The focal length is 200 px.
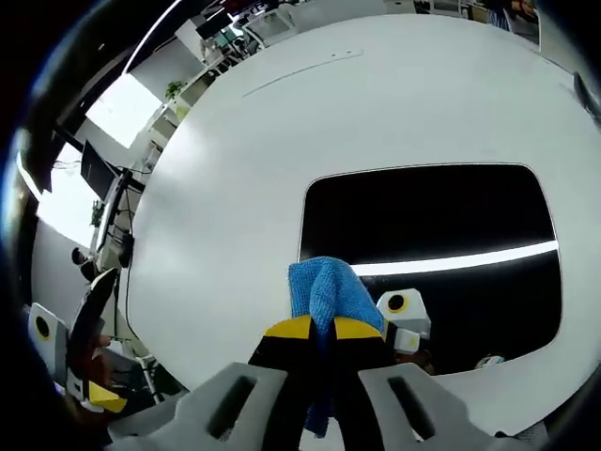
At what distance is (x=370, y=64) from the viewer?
23.3 cm

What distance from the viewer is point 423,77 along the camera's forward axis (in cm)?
18.1

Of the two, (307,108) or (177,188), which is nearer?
(307,108)

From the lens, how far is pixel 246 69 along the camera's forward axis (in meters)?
0.513

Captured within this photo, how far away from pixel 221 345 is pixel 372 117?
28.5cm

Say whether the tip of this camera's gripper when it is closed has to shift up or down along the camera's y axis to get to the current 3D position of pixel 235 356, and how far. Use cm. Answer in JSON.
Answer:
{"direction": "down", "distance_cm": 6.4}

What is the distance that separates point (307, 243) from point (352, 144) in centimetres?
10.8

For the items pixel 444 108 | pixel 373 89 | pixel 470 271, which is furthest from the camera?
pixel 373 89

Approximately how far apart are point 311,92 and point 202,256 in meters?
0.276

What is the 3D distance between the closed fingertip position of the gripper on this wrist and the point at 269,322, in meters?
0.053

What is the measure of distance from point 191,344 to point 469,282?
276 mm

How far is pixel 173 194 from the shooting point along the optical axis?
31.1cm

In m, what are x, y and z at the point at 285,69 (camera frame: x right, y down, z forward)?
(-0.055, -0.365, 0.339)

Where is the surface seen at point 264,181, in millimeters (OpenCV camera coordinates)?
(-50, -52, 208)

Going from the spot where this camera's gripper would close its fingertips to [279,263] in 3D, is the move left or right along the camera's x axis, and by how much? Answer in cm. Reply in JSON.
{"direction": "left", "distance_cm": 3.7}

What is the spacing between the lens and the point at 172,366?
17.3 centimetres

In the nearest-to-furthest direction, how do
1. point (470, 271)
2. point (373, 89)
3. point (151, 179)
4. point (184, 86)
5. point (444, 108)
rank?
point (470, 271) → point (444, 108) → point (373, 89) → point (151, 179) → point (184, 86)

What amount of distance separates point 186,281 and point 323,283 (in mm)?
192

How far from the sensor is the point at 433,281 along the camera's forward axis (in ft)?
0.359

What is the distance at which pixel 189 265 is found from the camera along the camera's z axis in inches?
8.39

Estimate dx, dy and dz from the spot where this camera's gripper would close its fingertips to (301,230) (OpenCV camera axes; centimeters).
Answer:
(-1.8, -5.4, 3.7)

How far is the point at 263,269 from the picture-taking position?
0.168 m

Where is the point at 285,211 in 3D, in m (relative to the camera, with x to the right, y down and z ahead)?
(-0.023, -0.016, 0.181)

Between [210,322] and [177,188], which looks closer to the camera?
[210,322]

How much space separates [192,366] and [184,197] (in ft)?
0.839

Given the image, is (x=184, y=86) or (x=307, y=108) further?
(x=184, y=86)

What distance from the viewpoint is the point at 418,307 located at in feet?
0.350
